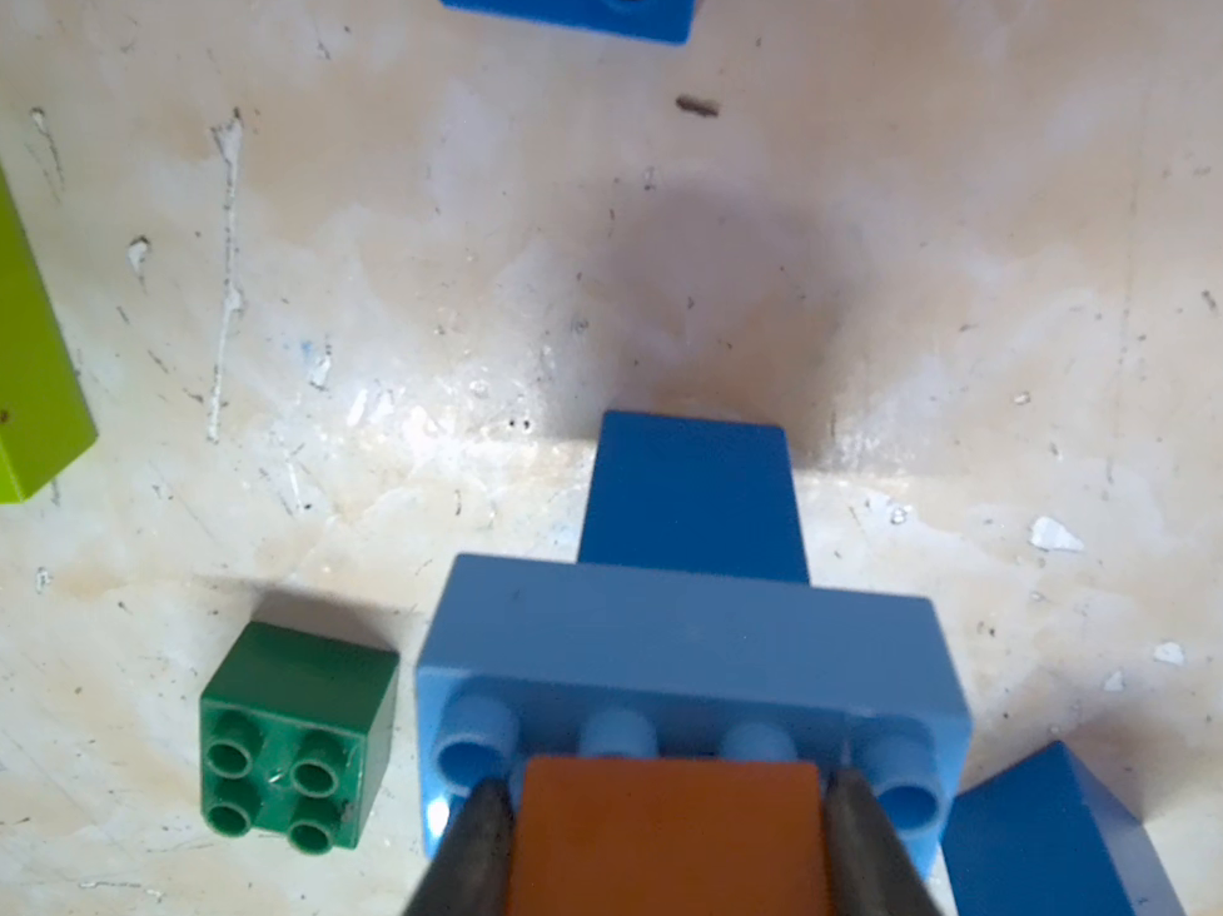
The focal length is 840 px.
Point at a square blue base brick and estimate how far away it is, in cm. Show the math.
Pixel: (694, 501)
Edge pixels: (591, 485), (798, 505)
Apparent span = √((798 − 591)² + (505 − 485)²) = 208 px
Actual span ≈ 3.2 cm
Distance = focal length × actual span / apparent span = 840 × 3.2 / 208 = 12.9 cm
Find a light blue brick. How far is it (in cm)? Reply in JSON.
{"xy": [682, 650], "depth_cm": 10.2}
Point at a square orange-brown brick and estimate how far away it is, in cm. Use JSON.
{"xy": [666, 887], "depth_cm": 7.7}
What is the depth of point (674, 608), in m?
0.108
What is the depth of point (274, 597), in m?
0.170
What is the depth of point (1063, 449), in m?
0.145
